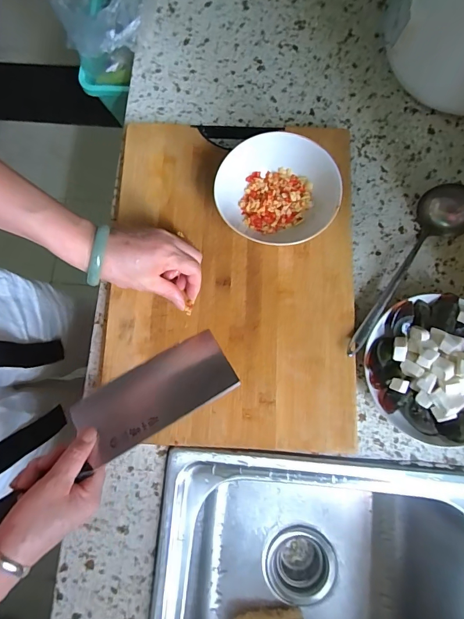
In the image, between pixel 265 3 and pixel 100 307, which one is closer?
pixel 100 307

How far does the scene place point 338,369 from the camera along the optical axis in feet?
1.422

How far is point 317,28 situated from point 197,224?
0.352 m

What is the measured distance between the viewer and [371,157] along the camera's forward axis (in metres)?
0.497

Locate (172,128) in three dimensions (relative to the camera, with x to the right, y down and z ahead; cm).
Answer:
(-7.8, -24.0, 48.0)

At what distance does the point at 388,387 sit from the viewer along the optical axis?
1.436 ft

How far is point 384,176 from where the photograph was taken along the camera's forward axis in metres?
0.492

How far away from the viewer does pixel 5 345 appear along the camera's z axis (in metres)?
0.433

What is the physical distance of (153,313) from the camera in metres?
0.449

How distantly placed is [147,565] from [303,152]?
497 millimetres

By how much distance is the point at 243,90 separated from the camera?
0.512m

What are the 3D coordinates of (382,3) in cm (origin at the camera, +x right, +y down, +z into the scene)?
(22.4, -45.4, 52.8)

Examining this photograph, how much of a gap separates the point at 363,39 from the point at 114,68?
0.372 meters

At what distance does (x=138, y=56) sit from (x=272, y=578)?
82.5 centimetres

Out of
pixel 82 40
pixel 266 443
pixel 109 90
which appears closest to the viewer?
pixel 266 443

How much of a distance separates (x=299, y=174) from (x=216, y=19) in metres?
0.296

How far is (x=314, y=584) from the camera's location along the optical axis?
2.084 ft

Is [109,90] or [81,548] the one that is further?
[109,90]

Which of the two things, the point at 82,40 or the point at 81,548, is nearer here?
the point at 81,548

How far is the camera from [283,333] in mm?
444

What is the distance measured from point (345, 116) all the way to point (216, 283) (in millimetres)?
297

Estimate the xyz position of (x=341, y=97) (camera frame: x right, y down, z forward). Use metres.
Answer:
(0.152, -0.296, 0.505)

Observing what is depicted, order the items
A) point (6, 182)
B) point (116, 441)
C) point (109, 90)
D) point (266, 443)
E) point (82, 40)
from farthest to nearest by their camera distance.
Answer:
point (109, 90)
point (82, 40)
point (266, 443)
point (116, 441)
point (6, 182)
